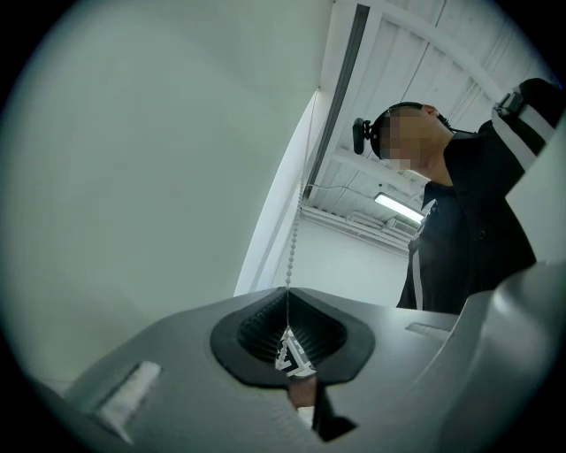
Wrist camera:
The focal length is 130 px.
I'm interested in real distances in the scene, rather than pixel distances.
* **Distance (point (x=330, y=194), point (x=385, y=196)):** 3.4 feet
* **distance from point (x=345, y=270) to point (x=394, y=228):** 4.4 feet
* **point (x=330, y=194) distance from lens:** 8.1 feet
